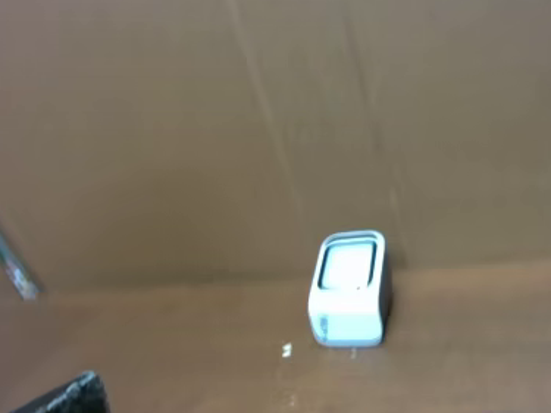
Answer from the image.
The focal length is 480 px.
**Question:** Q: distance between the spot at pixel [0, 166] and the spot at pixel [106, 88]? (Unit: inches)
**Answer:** 13.0 inches.

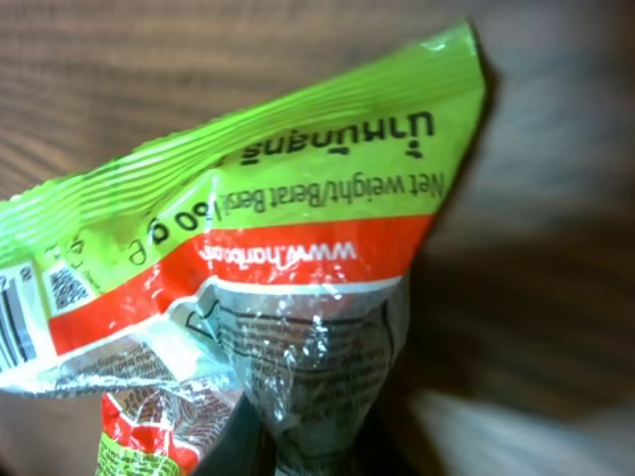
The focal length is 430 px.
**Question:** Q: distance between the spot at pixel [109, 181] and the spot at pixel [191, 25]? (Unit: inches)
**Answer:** 1.5 inches.

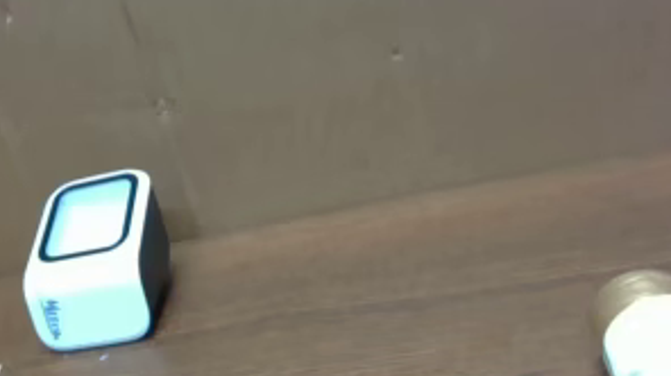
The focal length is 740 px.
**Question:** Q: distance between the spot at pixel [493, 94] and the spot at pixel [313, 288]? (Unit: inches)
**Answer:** 8.3 inches.

